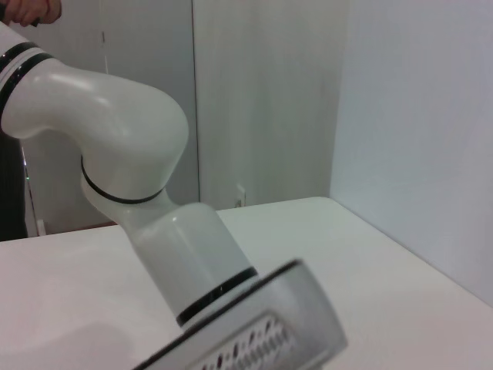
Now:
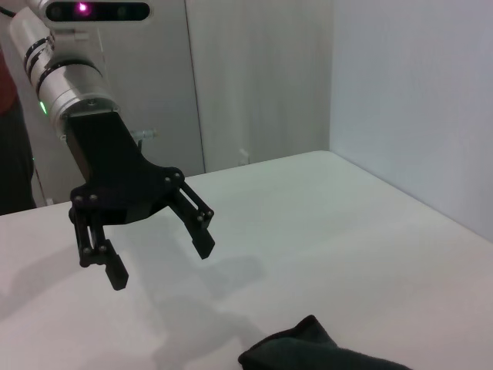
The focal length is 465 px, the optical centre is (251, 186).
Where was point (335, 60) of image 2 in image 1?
[342, 111]
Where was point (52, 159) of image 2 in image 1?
[48, 180]
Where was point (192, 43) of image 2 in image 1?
[197, 77]
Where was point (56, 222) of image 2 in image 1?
[52, 253]
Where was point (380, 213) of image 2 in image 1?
[380, 267]
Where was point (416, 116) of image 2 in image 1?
[421, 173]
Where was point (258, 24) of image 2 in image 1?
[265, 66]
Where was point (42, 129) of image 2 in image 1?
[41, 149]
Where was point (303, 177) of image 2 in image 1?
[303, 224]
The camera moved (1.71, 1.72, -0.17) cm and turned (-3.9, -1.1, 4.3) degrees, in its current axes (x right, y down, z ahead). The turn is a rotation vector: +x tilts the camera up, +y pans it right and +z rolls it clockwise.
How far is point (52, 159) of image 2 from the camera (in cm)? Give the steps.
Match in image 1: (48, 180)
Lens distortion: small
Corrected for the turn = (48, 180) rotated by (3.9, 1.1, -4.3) degrees = (57, 163)
Parallax in x = 57 - 52 = 5 px, too small to triangulate
Estimated depth ≈ 186.8 cm
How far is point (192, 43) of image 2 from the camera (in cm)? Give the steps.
Match in image 1: (197, 77)
Lens distortion: small
Corrected for the turn = (197, 77) rotated by (3.9, 1.1, -4.3) degrees = (196, 47)
Parallax in x = 196 - 192 = 4 px, too small to triangulate
Estimated depth ≈ 193.5 cm
